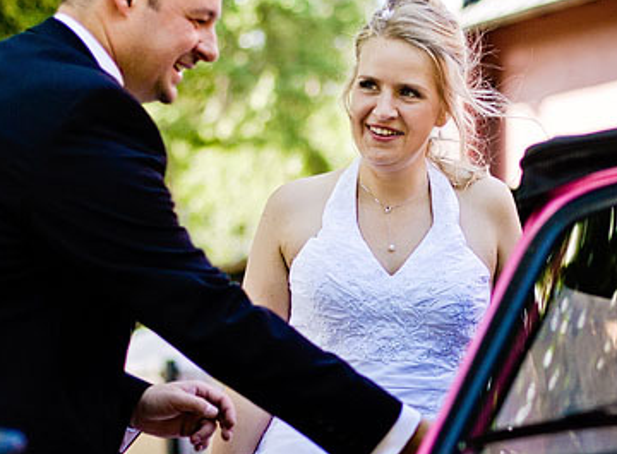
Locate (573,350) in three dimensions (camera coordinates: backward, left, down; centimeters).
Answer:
(-238, -43, 20)

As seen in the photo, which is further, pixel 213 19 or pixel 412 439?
pixel 213 19

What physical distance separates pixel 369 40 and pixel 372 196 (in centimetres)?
43

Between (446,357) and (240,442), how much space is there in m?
0.59

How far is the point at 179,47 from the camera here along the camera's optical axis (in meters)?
3.19

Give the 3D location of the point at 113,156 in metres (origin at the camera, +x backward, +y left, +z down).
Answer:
(-2.68, 0.34, -0.12)

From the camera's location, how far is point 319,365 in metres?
2.61

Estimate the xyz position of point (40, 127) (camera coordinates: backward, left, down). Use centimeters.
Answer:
(-268, 47, -17)

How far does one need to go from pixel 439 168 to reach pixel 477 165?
178 millimetres

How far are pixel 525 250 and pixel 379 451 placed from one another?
444 millimetres

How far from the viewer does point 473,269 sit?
391 cm

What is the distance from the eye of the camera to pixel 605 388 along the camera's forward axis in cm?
231

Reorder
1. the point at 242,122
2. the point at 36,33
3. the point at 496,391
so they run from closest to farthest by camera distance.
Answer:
the point at 496,391 → the point at 36,33 → the point at 242,122

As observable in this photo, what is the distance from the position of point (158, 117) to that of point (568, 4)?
8749mm

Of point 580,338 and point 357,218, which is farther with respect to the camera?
point 357,218

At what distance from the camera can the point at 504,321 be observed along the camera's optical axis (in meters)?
2.46

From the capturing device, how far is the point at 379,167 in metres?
4.02

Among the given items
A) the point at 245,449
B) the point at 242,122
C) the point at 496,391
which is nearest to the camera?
the point at 496,391

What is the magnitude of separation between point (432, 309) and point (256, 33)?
2807 centimetres

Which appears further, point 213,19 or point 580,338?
point 213,19

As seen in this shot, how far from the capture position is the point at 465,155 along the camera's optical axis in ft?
14.2

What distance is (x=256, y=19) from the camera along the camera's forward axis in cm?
3134

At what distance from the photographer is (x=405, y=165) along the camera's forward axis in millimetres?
4046
